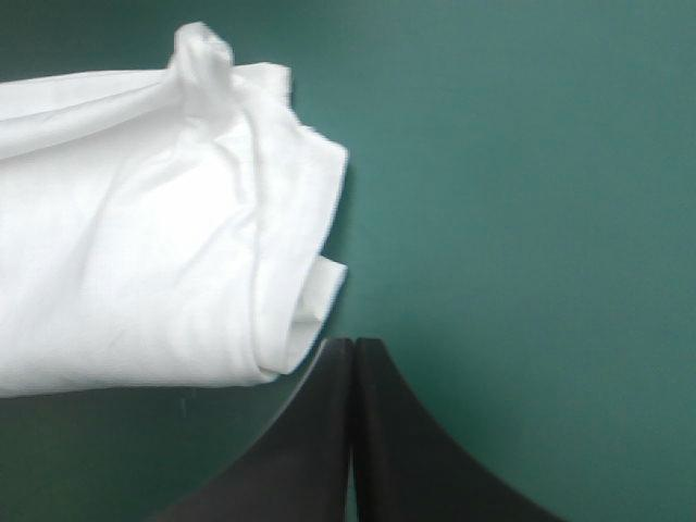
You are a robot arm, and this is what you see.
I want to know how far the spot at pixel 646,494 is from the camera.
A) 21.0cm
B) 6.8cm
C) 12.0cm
A)
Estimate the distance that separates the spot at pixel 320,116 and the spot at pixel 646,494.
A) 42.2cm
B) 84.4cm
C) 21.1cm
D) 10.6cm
C)
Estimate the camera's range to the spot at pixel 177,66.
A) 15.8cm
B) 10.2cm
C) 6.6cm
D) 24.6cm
D)
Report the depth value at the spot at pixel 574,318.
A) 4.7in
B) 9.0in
B)
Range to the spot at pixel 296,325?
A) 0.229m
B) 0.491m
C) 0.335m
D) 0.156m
A)
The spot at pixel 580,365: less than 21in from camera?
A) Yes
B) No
A)
